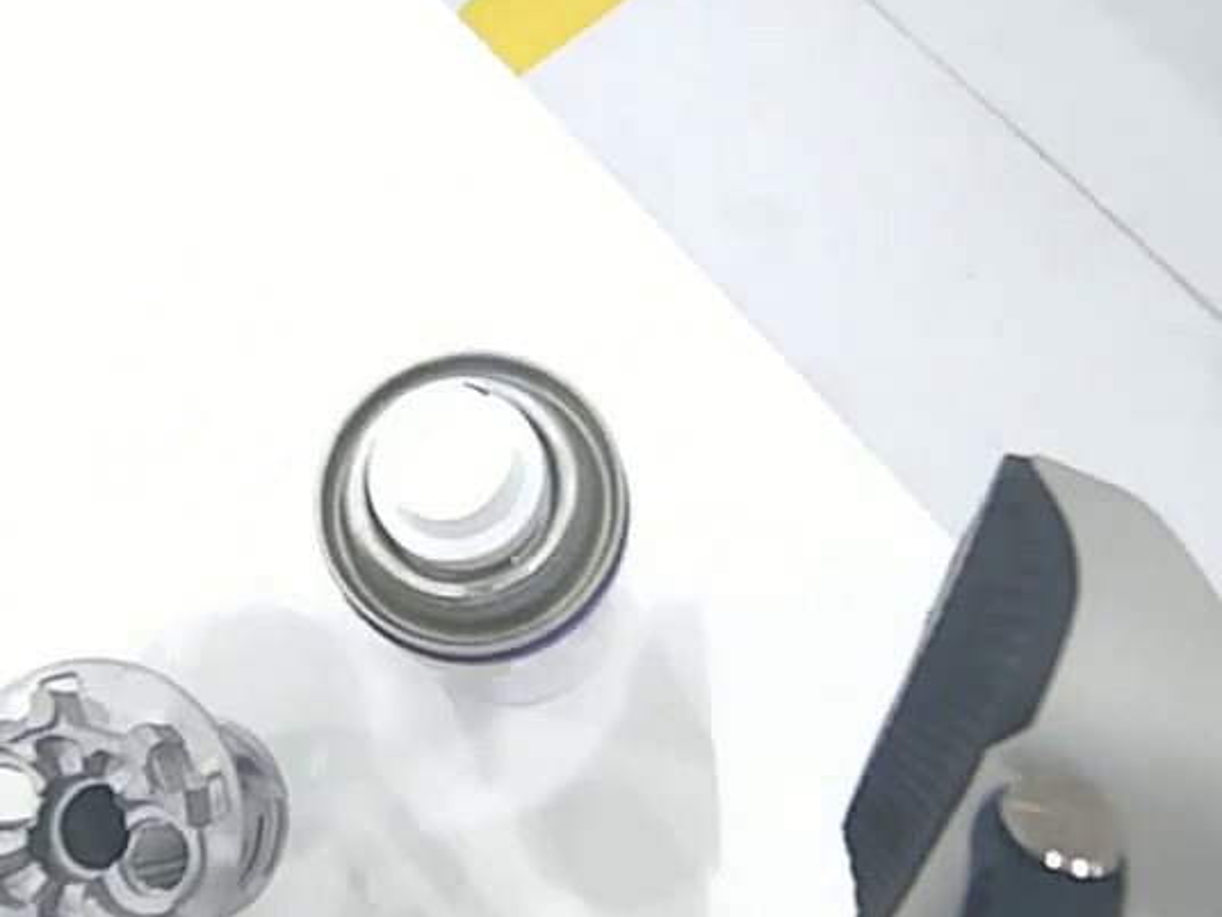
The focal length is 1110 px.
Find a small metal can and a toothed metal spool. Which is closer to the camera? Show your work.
Small metal can: pixel (475, 525), depth ≈ 14.0 cm
Toothed metal spool: pixel (106, 831), depth ≈ 18.7 cm
Depths: 14.0 < 18.7
Answer: small metal can
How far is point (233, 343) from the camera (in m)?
0.26
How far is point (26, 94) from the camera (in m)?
0.29
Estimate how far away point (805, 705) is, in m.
0.23
